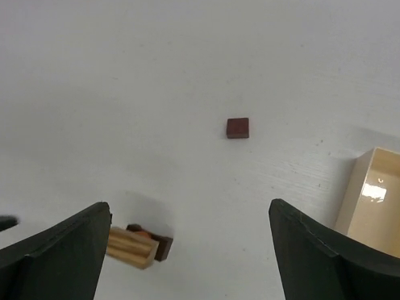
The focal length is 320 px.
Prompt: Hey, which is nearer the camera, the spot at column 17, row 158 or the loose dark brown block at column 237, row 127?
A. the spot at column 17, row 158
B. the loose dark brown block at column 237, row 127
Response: B

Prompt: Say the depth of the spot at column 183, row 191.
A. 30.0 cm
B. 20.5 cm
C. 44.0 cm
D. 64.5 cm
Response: C

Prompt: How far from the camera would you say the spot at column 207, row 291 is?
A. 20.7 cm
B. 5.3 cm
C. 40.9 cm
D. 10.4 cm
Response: C

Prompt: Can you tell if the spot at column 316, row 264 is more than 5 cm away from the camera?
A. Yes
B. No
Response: A

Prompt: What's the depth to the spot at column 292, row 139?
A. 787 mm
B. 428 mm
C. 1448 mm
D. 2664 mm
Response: B

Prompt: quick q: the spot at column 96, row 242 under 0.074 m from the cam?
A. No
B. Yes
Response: A

